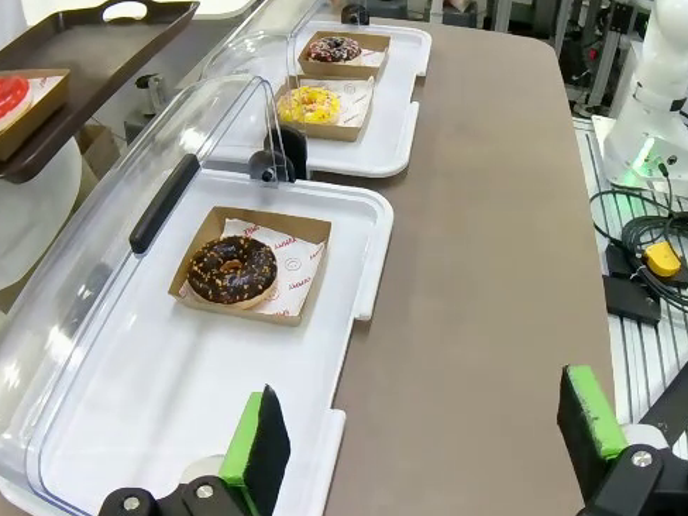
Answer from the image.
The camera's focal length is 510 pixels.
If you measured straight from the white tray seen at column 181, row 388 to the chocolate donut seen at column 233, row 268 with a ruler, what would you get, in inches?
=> The distance is about 5.3 in.
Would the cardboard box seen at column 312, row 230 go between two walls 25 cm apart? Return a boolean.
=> true
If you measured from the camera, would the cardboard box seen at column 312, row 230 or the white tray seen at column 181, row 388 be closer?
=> The nearer one is the white tray.
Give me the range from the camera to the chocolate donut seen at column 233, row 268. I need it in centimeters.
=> Somewhere near 51.0 cm.
